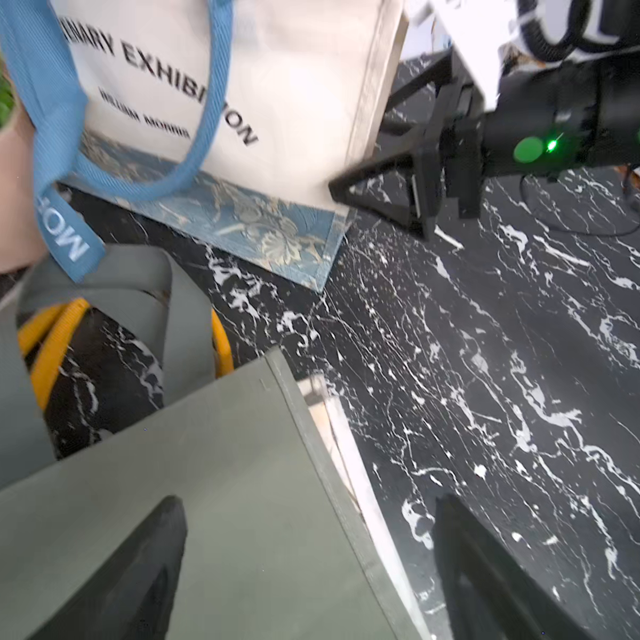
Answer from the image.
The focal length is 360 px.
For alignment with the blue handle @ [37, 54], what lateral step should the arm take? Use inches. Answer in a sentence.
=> For the fingers to line up with the blue handle @ [37, 54], the hand should shift 7.1 in to the left.
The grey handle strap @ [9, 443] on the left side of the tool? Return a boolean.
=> true
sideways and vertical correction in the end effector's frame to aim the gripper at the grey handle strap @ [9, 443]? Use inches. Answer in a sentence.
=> In gripper coordinates, pointing the fingers straight at the grey handle strap @ [9, 443] calls for a shift of 7.4 in to the left and 3.2 in down.
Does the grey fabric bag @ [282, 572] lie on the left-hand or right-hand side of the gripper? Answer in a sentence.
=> Relative to my fingers, the grey fabric bag @ [282, 572] is on my left.
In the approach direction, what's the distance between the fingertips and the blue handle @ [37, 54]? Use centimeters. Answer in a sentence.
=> The axial distance from the jaws to the blue handle @ [37, 54] is 22.0 cm.
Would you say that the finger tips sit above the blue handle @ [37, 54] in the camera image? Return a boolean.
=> False.
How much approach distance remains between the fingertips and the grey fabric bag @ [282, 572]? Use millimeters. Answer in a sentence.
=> The axial distance from the jaws to the grey fabric bag @ [282, 572] is 68 mm.
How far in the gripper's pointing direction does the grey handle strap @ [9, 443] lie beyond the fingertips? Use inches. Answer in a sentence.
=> Along the gripper's pointing direction, the grey handle strap @ [9, 443] lies ahead of the fingertips by 4.0 in.
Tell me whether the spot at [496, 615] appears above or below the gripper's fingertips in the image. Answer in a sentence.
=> In the image, the spot at [496, 615] is below the gripper's fingertips.
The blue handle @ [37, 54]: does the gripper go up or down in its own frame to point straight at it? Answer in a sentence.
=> To aim directly at the blue handle @ [37, 54], the end effector must shift, in its own frame, up.
